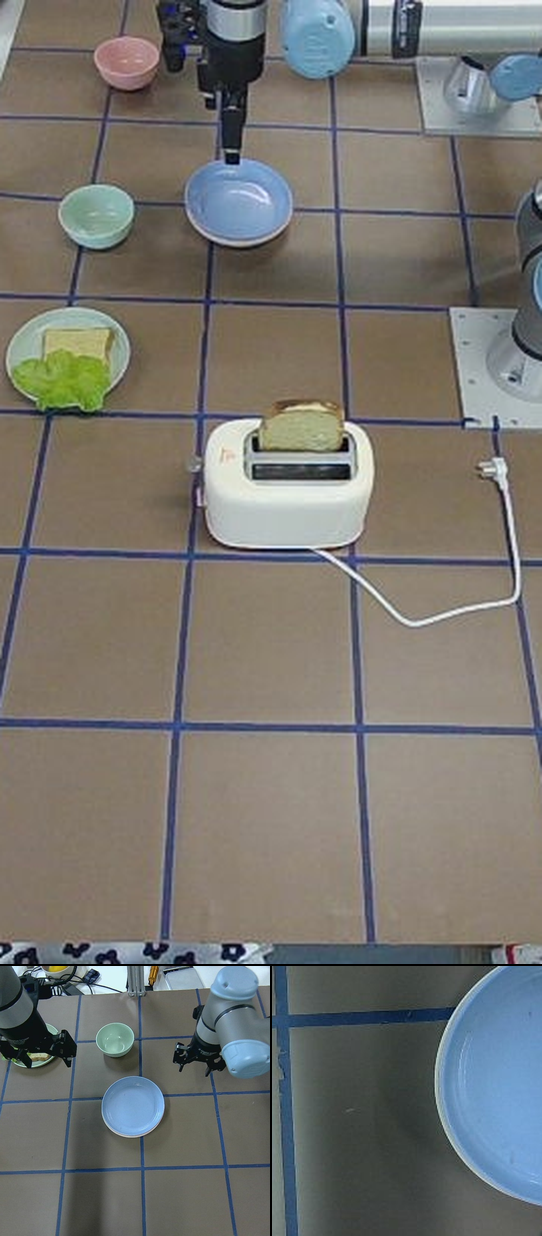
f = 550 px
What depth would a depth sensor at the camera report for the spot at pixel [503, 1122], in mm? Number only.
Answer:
459
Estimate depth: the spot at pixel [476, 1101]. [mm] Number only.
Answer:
451
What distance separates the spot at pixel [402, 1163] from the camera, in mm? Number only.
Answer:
463
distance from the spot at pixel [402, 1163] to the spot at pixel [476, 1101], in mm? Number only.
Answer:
80
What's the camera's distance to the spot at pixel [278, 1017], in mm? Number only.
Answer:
423
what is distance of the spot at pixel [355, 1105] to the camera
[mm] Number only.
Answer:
447
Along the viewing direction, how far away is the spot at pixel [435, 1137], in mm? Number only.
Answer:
463
